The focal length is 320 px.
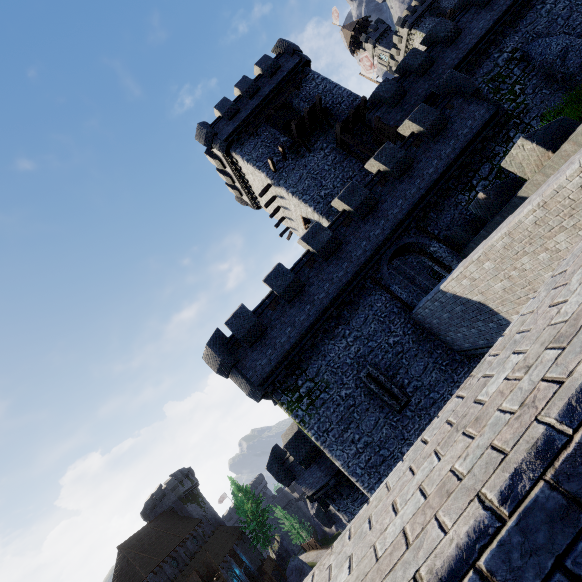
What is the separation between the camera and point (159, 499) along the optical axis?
54.6 m

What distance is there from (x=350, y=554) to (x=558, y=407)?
1089 millimetres

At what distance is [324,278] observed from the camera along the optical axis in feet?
55.2

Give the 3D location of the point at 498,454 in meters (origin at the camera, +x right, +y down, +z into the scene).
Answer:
(0.65, 0.51, 1.02)

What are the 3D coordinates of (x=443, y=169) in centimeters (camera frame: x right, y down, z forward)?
(817, -653, 1703)

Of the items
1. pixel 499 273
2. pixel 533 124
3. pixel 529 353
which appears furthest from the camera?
pixel 533 124

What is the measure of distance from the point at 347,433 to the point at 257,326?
6704mm

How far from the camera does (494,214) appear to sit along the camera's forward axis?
12392mm

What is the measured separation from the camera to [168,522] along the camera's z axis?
5115 cm

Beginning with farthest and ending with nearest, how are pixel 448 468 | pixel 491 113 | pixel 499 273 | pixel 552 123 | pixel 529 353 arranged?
pixel 491 113
pixel 552 123
pixel 499 273
pixel 529 353
pixel 448 468

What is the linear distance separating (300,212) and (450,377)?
16.5m

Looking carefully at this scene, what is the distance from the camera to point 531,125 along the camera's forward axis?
20186mm

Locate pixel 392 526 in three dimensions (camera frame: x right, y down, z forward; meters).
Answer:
(0.40, 0.93, 1.29)

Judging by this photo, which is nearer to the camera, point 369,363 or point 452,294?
point 452,294

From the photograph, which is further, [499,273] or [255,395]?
[255,395]

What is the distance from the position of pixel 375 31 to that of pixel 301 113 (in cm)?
6325

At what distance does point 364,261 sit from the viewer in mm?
16626

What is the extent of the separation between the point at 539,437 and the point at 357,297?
16122 mm

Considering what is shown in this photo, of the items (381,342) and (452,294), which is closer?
(452,294)

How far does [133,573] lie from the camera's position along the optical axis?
131 ft

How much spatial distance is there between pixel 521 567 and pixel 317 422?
52.4 ft

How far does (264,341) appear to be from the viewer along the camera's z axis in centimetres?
1660

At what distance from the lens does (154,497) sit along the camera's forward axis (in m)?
55.2
